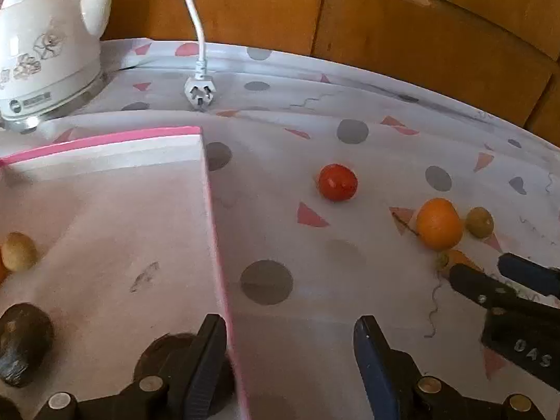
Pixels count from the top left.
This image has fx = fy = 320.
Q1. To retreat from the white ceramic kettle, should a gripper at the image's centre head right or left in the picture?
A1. right

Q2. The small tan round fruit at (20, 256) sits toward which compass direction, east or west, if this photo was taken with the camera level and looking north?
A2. west

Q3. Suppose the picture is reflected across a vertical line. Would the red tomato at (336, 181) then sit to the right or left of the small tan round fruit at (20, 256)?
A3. left

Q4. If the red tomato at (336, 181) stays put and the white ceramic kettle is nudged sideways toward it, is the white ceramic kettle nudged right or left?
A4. right

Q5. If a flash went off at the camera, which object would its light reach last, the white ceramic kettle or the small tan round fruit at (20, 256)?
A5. the white ceramic kettle

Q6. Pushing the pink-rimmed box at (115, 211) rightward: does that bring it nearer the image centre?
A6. yes

